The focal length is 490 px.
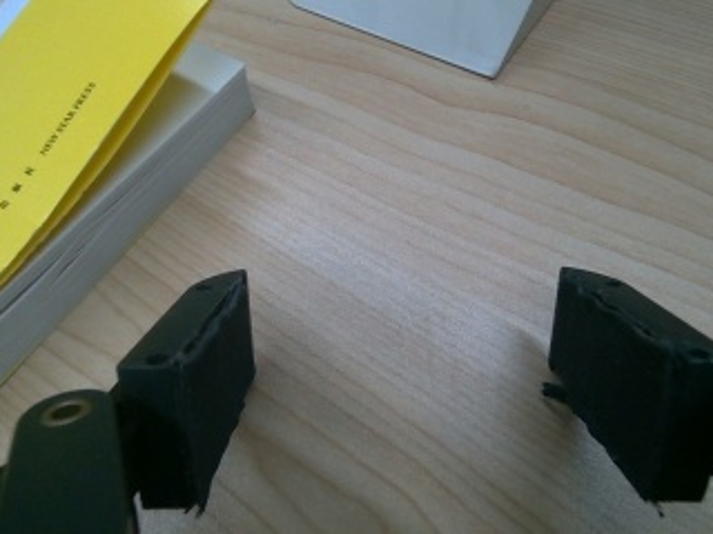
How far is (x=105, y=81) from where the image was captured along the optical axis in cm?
10.5

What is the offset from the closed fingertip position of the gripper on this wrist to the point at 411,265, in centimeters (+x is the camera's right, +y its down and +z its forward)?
(0.3, -0.7, 0.5)

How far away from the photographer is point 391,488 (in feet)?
0.301

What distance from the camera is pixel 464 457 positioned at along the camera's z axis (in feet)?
0.311

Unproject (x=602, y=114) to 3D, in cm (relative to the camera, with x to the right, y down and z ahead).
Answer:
(7.4, -4.6, 14.4)

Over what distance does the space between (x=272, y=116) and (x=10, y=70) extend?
2.51 inches

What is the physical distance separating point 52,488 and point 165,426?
15 millimetres

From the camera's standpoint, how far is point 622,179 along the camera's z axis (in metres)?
0.131

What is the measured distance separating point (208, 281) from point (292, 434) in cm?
3.6

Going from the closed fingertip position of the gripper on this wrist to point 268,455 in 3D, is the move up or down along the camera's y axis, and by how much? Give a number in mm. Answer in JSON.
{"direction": "down", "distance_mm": 31}

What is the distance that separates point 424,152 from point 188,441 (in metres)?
0.100

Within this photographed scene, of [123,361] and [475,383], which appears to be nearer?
[123,361]

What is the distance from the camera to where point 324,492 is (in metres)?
0.092

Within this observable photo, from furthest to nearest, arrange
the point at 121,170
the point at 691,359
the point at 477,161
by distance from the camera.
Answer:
the point at 477,161 → the point at 121,170 → the point at 691,359

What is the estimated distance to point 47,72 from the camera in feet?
0.352

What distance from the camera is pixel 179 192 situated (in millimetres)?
129

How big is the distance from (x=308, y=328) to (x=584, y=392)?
5.7 centimetres

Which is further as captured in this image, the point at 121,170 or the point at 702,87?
the point at 702,87

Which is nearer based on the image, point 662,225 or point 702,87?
point 662,225

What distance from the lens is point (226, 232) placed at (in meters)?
0.123

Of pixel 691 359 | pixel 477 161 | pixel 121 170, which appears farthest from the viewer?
pixel 477 161

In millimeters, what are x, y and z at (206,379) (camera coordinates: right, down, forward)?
(-21, 16, 68)

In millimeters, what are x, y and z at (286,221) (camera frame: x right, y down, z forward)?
(-18, -12, 125)

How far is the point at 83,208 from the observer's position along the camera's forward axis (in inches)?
4.14

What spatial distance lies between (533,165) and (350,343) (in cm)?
7.3

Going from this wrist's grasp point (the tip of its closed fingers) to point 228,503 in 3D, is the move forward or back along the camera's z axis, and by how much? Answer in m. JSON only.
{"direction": "back", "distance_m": 0.021}

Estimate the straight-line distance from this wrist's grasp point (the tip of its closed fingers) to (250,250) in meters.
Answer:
0.039
